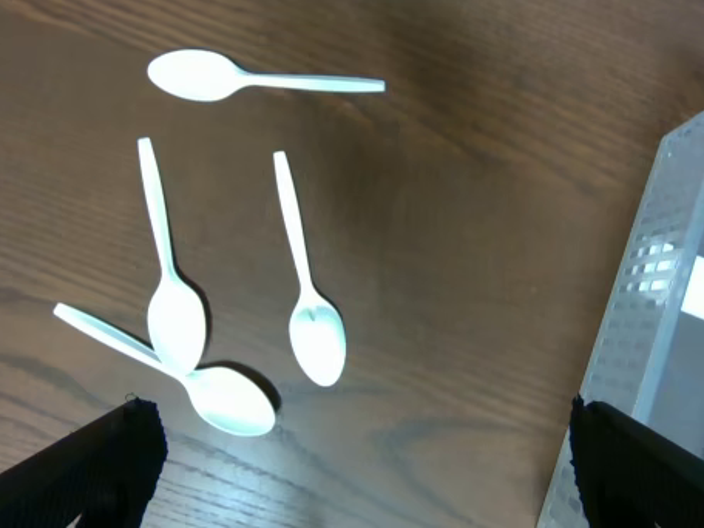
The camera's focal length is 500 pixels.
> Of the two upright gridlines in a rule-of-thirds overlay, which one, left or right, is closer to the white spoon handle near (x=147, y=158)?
left
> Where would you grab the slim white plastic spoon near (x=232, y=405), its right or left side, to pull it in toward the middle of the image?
right
